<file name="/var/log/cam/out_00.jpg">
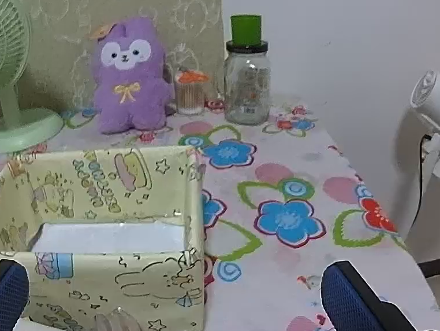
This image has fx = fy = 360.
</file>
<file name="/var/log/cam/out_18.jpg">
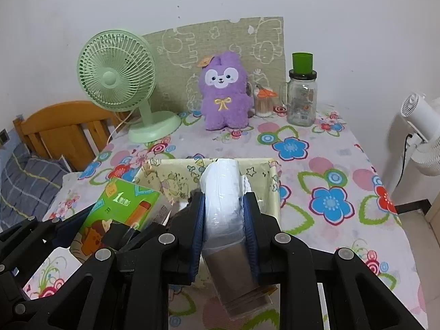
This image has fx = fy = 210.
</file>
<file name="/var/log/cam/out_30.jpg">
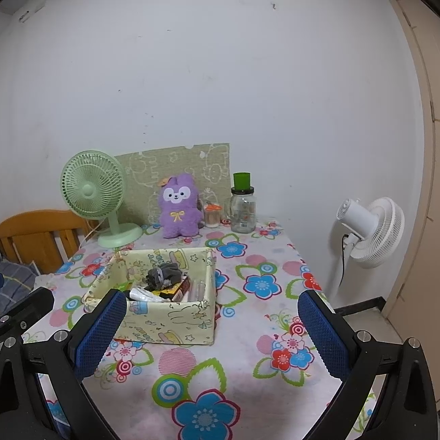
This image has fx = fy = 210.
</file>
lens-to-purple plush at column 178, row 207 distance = 0.657 m.
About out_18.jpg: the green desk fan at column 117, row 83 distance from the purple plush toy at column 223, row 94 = 0.269 m.
